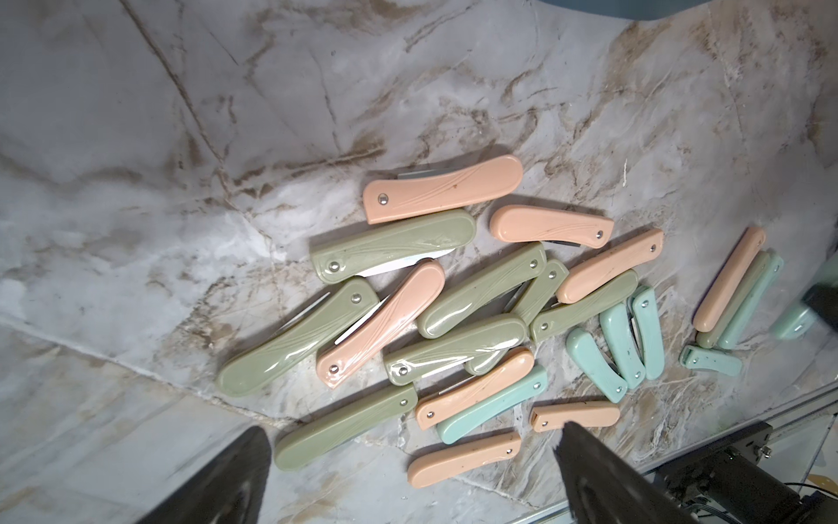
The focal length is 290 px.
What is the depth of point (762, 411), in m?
0.390
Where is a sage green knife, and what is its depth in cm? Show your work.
Pixel: (397, 244)
Opposite edges: (315, 269), (475, 223)
Size in pixels = √((475 − 315)² + (269 − 223)²) = 166 px
Real size ≈ 9.6 cm
Distance from the camera = focal length × real size / size in pixels = 290 × 9.6 / 166 = 16.8 cm
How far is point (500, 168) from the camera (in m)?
0.174
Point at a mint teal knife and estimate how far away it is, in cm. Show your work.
Pixel: (455, 426)
Opposite edges: (440, 437), (547, 373)
Size in pixels = √((547 − 440)² + (437 − 373)²) = 125 px
Real size ≈ 9.6 cm
Distance from the camera = focal length × real size / size in pixels = 290 × 9.6 / 125 = 22.3 cm
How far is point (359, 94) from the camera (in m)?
0.151
